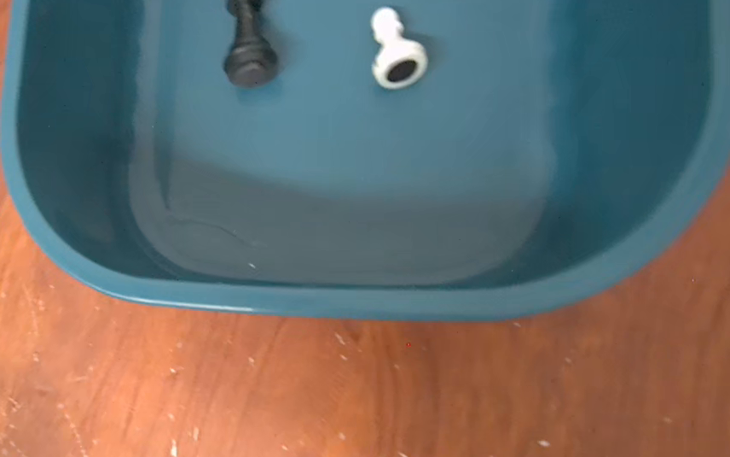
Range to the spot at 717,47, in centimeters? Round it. 14
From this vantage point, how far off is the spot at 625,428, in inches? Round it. 7
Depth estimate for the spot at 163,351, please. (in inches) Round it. 7
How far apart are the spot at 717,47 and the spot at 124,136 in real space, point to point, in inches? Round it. 6
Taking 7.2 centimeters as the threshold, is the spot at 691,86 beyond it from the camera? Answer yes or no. Yes
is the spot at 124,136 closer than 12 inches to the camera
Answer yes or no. Yes
